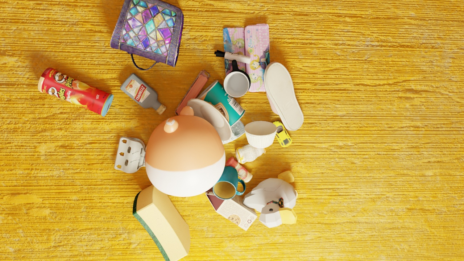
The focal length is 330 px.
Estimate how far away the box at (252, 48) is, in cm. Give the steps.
Opposite edges: (250, 25), (250, 92)
Real size across the line of sight ≈ 23.3 cm
Size in pixels = 92 − 25 = 67 px
Distance from the camera = focal length × real size ÷ size in pixels = 330 × 23.3 ÷ 67 = 114.8 cm
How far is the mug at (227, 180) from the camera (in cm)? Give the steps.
Opposite edges: (212, 188), (245, 188)
Real size across the line of sight ≈ 12.0 cm
Size in pixels = 245 − 212 = 33 px
Distance from the camera = focal length × real size ÷ size in pixels = 330 × 12.0 ÷ 33 = 120.0 cm
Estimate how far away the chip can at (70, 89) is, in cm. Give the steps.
Opposite edges: (39, 77), (109, 107)
Real size across the line of sight ≈ 25.1 cm
Size in pixels = √((109 − 39)² + (107 − 77)²) = 76 px
Distance from the camera = focal length × real size ÷ size in pixels = 330 × 25.1 ÷ 76 = 109.0 cm
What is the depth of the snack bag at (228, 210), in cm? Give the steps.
Opposite edges: (207, 191), (254, 221)
Real size across the line of sight ≈ 20.7 cm
Size in pixels = √((254 − 207)² + (221 − 191)²) = 56 px
Distance from the camera = focal length × real size ÷ size in pixels = 330 × 20.7 ÷ 56 = 122.0 cm
